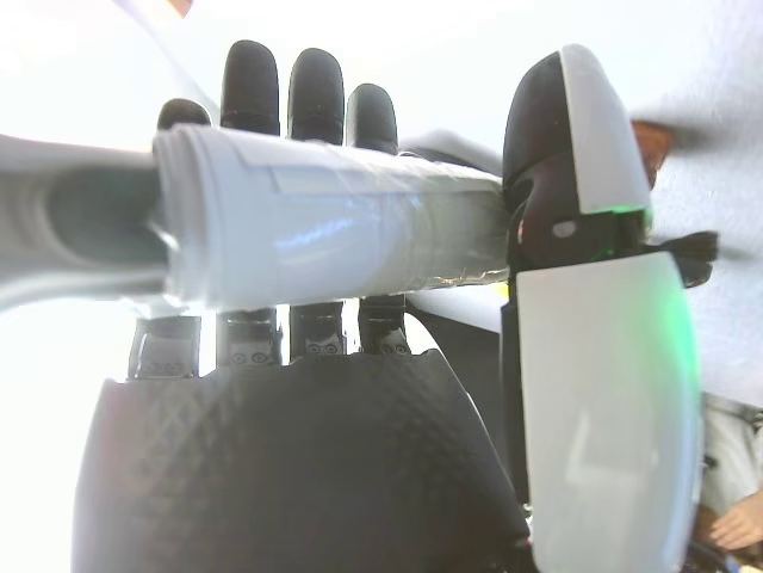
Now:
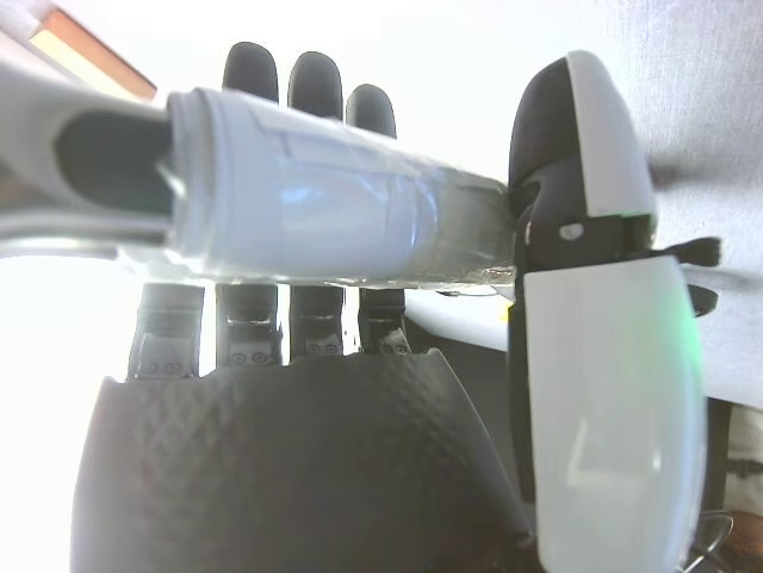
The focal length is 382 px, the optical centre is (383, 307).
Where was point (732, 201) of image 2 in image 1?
[743, 170]
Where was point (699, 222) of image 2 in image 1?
[708, 191]
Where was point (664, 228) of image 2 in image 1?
[675, 196]
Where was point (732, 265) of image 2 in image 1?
[730, 239]
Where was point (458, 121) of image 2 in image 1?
[501, 67]
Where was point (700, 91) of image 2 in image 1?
[735, 52]
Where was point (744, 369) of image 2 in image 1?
[718, 355]
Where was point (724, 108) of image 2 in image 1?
[754, 71]
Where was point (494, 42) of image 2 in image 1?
out of view
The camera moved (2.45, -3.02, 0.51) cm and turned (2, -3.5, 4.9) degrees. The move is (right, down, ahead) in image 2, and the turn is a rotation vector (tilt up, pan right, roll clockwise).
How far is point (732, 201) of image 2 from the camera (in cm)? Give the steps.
Match in image 1: (743, 170)
Lens distortion: too large to triangulate
Depth ~ 16.9 cm
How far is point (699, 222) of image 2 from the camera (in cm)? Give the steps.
Match in image 1: (708, 191)
Lens distortion: too large to triangulate
Depth ~ 19.2 cm
